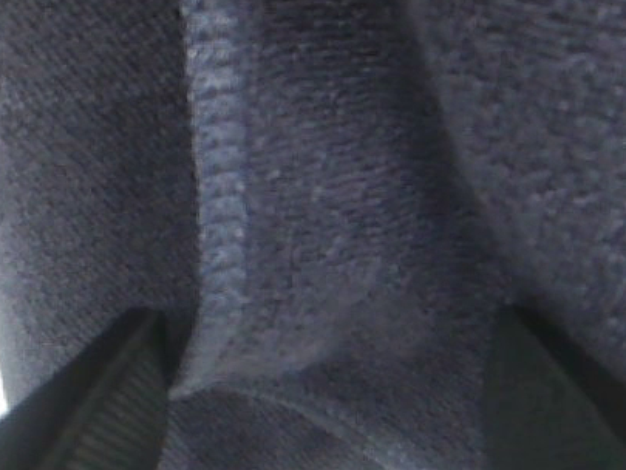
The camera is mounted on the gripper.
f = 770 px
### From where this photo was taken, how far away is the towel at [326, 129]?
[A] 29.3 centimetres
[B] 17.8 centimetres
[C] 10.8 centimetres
C

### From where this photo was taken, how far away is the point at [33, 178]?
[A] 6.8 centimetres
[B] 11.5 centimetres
B

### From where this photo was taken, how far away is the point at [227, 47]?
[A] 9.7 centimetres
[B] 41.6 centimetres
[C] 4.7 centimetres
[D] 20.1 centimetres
A

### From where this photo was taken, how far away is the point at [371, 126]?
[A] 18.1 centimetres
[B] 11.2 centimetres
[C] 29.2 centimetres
B

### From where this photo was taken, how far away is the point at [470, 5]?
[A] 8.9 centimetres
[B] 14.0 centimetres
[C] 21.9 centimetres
A

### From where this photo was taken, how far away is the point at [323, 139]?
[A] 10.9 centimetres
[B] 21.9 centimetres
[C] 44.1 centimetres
A

